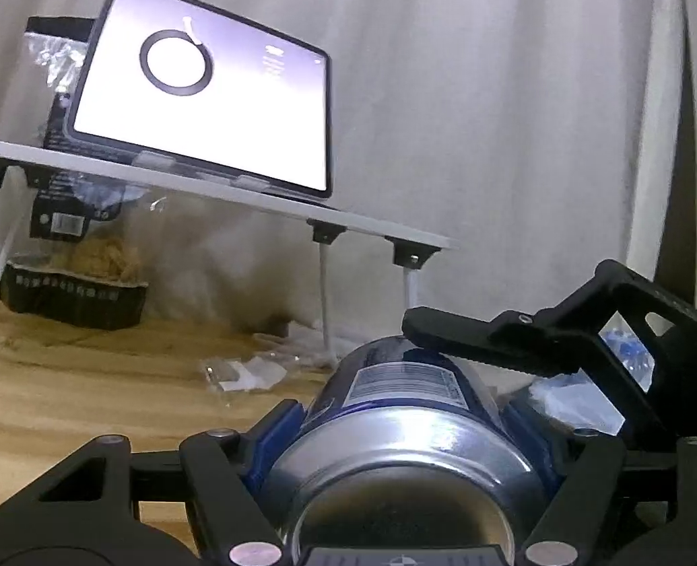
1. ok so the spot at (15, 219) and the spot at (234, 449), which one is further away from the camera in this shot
the spot at (15, 219)
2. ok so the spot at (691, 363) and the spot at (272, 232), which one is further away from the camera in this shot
the spot at (272, 232)
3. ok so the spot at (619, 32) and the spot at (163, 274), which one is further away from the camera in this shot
the spot at (619, 32)
